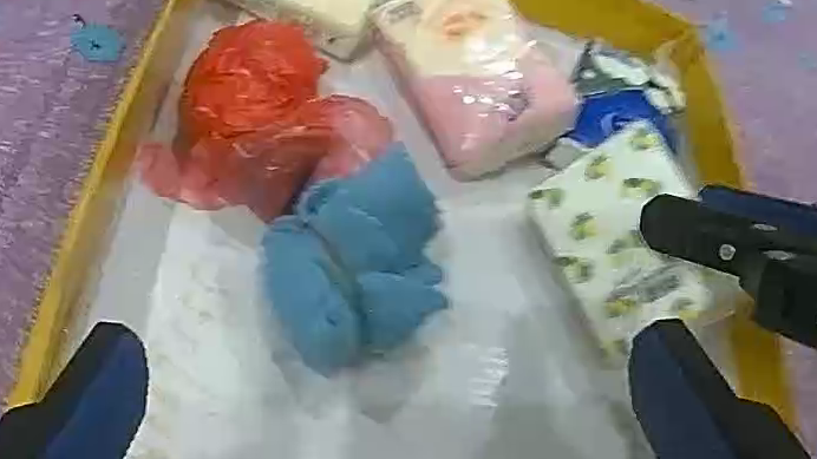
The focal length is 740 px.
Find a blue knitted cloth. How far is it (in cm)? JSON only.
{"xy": [354, 262], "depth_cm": 19.7}
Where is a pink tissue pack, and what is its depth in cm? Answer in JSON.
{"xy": [472, 73], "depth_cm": 26.4}
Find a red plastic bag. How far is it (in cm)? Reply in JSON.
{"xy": [260, 97], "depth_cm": 22.3}
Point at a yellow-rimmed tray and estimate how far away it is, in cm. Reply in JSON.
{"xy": [95, 227], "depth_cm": 18.1}
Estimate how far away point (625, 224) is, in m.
0.238
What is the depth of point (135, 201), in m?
0.213
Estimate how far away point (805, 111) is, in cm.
39.4
